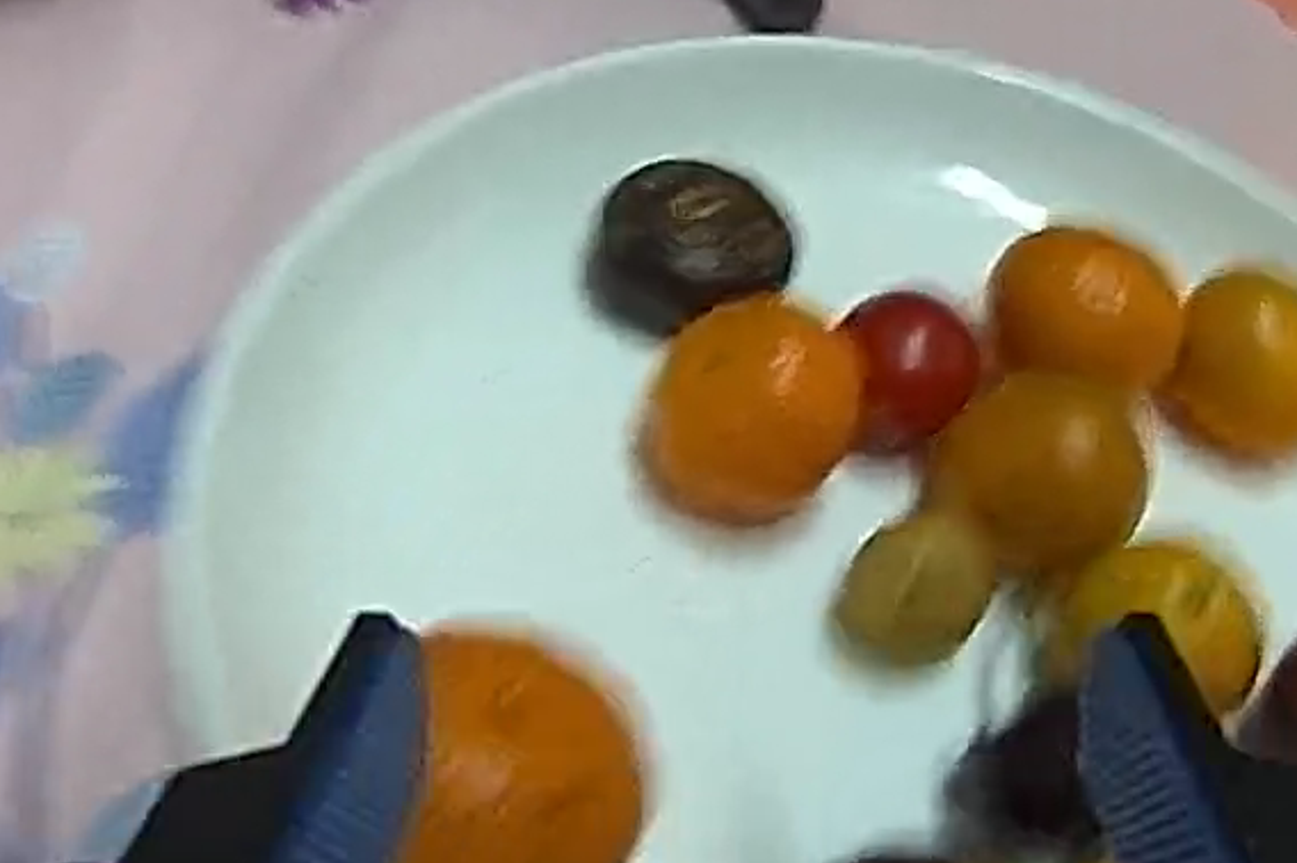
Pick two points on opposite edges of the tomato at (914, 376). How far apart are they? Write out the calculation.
Real size ≈ 2.8 cm
Edges: (901, 290), (925, 441)
Size in the image = √((925 - 901)² + (441 - 290)²) = 153 px
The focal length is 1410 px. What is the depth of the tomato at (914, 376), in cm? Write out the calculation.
Depth = focal length · real size / size in the image = 1410 · 2.8 / 153 = 25.8 cm
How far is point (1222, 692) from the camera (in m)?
0.212
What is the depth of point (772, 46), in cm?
31.0
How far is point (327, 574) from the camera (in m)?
0.217
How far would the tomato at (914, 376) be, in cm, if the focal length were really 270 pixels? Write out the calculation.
Depth = focal length · real size / size in the image = 270 · 2.8 / 153 = 4.9 cm
